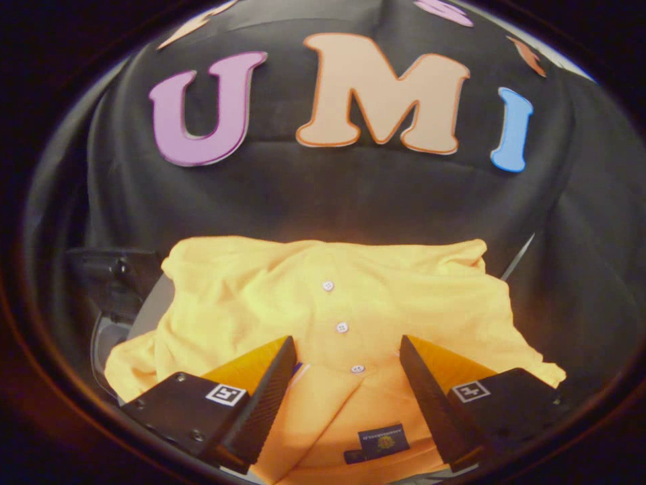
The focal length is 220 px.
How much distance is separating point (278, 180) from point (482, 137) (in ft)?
1.586

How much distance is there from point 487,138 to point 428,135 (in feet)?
0.553

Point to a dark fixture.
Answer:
(111,269)

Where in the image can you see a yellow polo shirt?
(333,303)

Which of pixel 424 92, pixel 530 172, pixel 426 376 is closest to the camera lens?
pixel 426 376

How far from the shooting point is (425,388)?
0.255 feet

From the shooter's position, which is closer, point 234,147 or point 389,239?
point 234,147

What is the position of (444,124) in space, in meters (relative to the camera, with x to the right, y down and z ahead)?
(0.239, -0.286, 0.344)

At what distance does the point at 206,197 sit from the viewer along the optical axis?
465 millimetres

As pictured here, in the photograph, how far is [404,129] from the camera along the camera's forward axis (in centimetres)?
36.3

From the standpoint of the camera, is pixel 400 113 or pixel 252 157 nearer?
pixel 400 113

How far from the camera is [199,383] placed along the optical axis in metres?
0.067

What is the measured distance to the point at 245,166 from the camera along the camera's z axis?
426 mm

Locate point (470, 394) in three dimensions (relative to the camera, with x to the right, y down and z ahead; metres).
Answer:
(0.055, 0.069, 0.051)

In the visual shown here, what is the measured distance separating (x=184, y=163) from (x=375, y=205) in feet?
1.530

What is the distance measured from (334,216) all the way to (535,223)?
685 mm

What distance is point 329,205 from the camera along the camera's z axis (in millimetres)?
484

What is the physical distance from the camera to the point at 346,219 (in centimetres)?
50.5

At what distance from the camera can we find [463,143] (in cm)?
37.3

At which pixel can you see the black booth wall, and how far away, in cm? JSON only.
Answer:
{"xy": [346, 195], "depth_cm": 47.0}
